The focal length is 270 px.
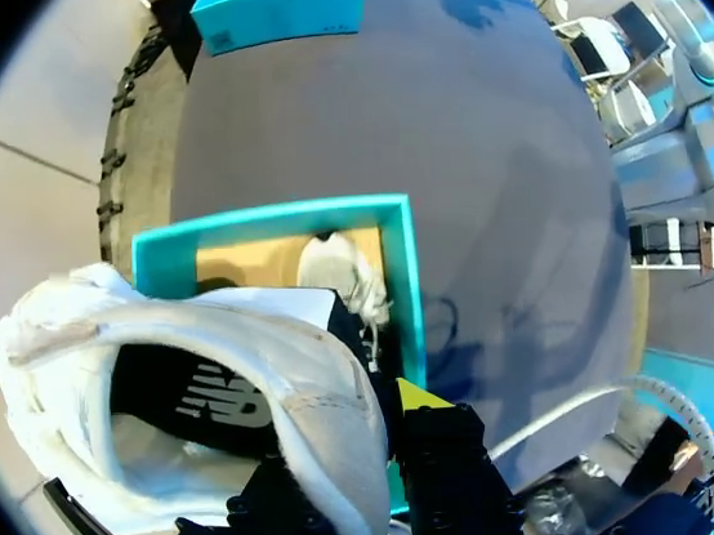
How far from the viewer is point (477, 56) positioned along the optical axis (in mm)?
410

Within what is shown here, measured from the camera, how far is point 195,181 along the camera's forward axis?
0.371 m

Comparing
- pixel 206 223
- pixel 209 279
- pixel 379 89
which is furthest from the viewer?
pixel 379 89

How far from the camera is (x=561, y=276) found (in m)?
0.406

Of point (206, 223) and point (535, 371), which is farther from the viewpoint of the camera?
point (535, 371)

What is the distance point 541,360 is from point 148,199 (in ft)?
5.610

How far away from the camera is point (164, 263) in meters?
0.275

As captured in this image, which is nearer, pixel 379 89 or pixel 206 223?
pixel 206 223

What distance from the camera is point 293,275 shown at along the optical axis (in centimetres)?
37.0

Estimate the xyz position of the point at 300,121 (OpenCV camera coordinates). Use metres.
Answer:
(-0.092, -0.230, 0.382)

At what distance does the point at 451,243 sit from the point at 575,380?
42.6cm

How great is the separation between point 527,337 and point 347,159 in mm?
422

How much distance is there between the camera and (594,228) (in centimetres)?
41.5

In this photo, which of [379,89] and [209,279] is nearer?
[209,279]

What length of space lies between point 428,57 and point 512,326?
0.527 metres

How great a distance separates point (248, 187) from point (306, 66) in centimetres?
24.9

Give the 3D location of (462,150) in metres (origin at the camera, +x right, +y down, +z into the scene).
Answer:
(0.170, -0.196, 0.398)

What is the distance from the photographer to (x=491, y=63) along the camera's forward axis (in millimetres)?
411

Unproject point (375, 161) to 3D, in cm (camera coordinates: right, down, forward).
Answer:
(2.6, -15.9, 38.7)

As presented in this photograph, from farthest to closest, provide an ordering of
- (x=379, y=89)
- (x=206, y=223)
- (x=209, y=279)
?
(x=379, y=89), (x=209, y=279), (x=206, y=223)

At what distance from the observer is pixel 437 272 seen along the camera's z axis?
0.389 m

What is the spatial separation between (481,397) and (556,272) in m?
0.266

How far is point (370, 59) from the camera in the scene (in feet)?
1.290
